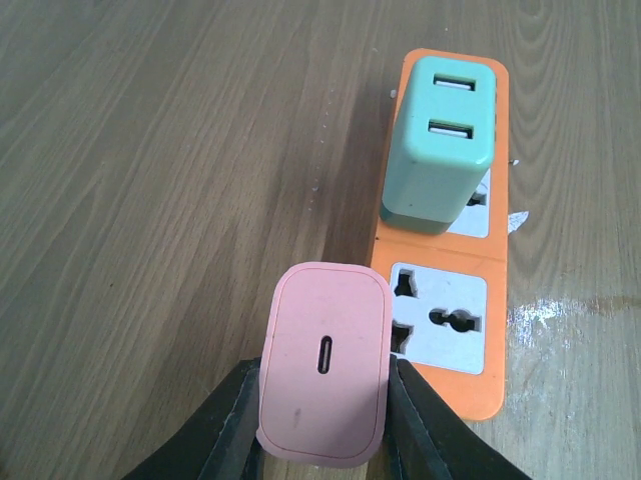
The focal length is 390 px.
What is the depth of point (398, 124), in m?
0.120
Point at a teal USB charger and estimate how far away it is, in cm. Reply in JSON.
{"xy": [442, 149], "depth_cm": 10.6}
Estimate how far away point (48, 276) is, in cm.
16.8
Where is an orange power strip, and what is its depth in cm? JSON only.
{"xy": [475, 395], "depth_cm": 12.3}
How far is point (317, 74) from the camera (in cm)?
21.9
